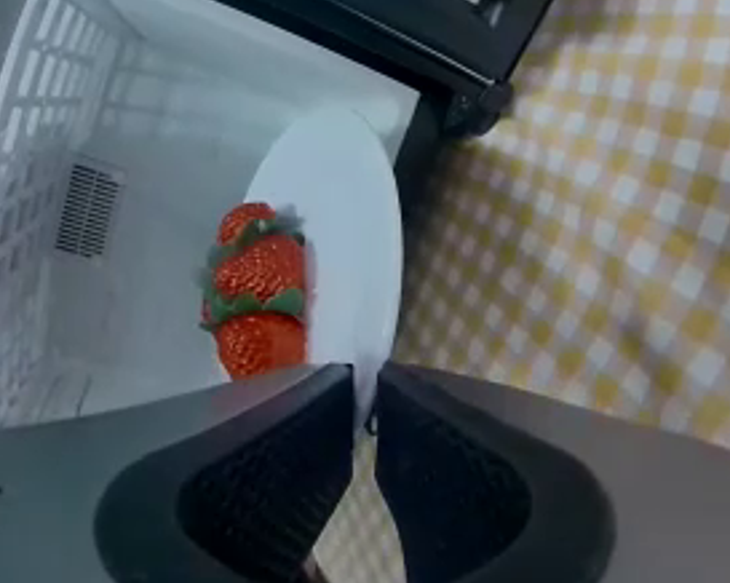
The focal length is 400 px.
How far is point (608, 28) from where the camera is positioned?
14.3cm

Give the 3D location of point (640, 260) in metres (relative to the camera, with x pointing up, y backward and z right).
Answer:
(0.006, -0.136, 0.103)

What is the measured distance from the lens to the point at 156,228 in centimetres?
37.6

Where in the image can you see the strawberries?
[252, 295]

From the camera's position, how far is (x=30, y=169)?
235 mm

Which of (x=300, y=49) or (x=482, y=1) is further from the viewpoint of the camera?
(x=300, y=49)

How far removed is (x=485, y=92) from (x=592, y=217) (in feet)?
0.257

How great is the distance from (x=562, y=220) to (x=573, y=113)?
0.052m

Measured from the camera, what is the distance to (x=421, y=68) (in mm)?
160

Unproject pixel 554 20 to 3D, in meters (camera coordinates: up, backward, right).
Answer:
(0.139, -0.171, 0.105)

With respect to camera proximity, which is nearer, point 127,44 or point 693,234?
point 693,234

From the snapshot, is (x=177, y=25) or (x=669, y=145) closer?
(x=669, y=145)

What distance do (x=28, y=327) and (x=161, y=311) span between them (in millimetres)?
135

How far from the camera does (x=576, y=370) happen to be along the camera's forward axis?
0.160 meters

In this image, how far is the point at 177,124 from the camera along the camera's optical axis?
339 millimetres

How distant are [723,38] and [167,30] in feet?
0.944

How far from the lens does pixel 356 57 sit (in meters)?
0.183

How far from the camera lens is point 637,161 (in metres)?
0.136
